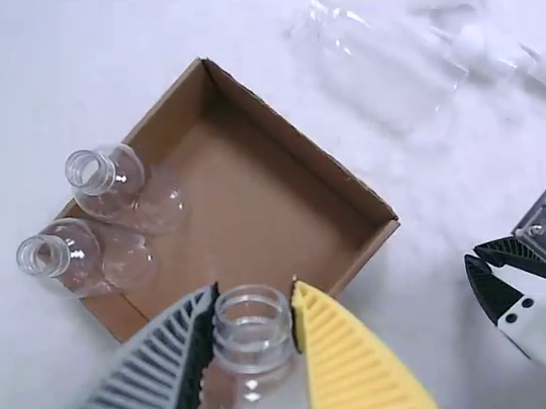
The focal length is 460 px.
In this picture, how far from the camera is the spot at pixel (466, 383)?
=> Depth: 28.8 centimeters.
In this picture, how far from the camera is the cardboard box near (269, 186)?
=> Depth: 31.3 centimeters.
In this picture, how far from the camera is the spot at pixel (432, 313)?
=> Depth: 30.1 centimeters.
